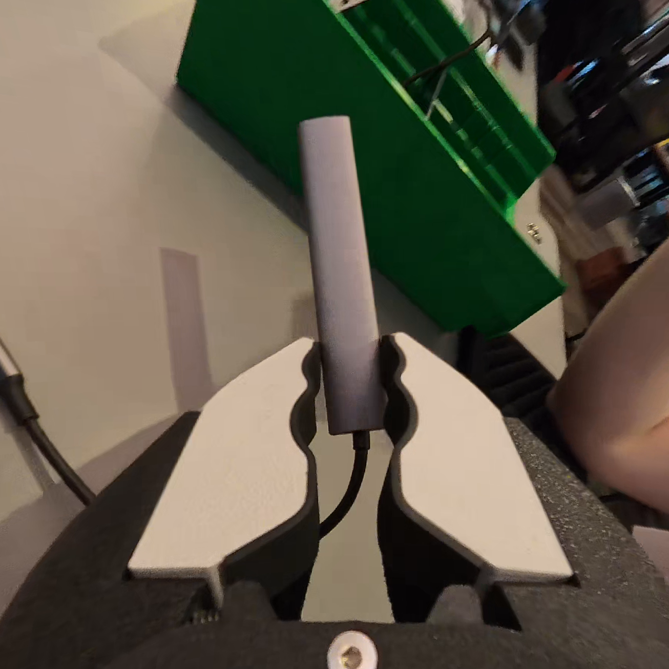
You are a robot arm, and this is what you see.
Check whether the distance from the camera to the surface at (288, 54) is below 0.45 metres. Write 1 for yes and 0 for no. 1
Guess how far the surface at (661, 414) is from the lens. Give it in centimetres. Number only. 31.1
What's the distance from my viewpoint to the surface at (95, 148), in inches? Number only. 8.8
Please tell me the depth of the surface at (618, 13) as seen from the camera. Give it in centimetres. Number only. 163.9
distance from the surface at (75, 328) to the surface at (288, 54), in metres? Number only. 0.179
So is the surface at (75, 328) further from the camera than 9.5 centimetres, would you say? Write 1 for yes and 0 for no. 1
